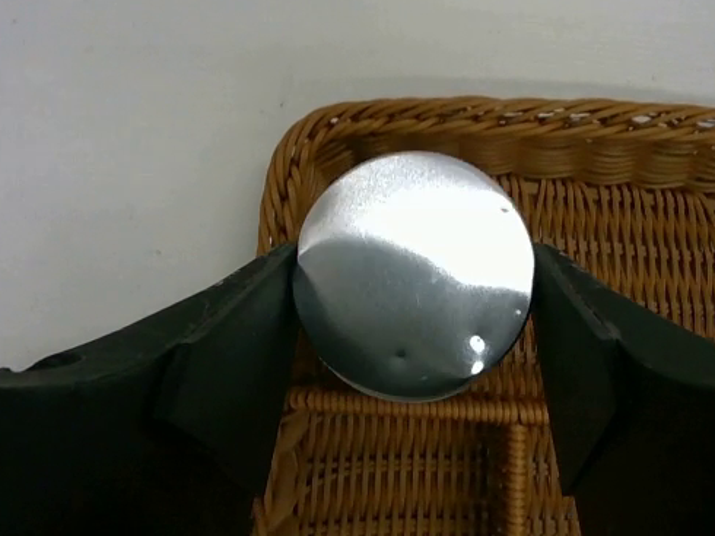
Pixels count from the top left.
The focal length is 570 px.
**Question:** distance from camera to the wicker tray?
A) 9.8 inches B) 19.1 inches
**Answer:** A

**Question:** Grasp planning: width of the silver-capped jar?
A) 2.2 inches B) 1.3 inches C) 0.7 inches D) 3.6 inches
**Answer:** A

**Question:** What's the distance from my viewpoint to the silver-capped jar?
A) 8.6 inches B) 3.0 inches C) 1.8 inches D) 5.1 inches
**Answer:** D

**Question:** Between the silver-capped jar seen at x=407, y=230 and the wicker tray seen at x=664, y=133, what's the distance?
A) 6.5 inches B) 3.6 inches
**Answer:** A

